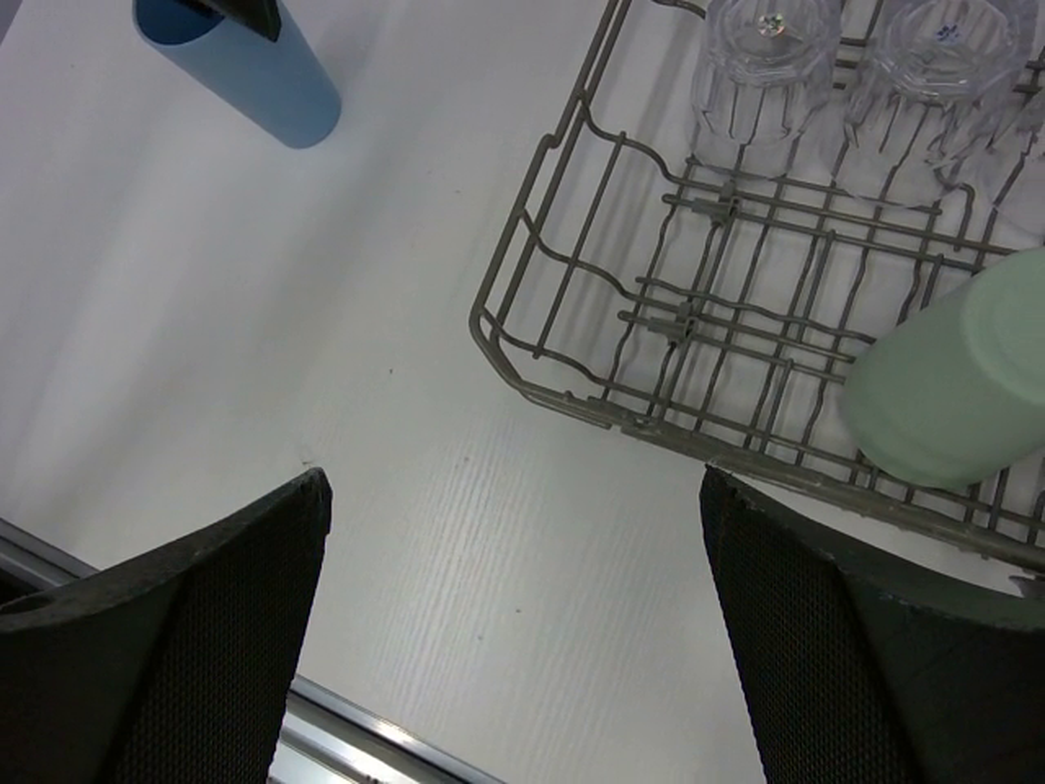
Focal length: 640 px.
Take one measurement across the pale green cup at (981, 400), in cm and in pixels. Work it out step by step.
True size: about 7.5 cm
Edges: (928, 308), (1016, 459)
Apparent size = sqrt((1016 - 928)^2 + (459 - 308)^2) = 175 px
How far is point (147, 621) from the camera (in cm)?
7.7
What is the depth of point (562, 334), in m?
0.41
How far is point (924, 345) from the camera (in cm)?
25.4
